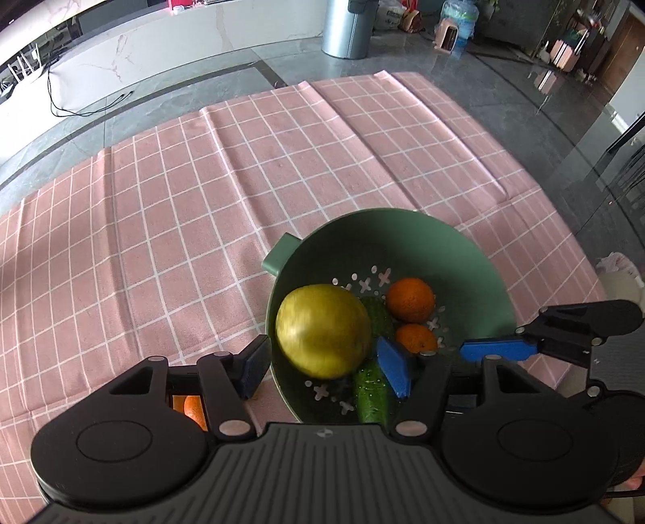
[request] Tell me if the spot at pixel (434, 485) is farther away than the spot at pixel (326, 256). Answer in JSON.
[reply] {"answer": false}
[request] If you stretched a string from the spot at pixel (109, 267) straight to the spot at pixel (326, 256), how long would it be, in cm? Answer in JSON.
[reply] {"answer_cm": 24.0}
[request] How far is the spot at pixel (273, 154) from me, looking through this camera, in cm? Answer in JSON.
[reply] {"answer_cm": 35.8}
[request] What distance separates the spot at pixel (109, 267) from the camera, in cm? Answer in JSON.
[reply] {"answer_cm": 26.9}
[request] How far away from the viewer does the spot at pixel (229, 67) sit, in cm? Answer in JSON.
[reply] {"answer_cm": 112.9}
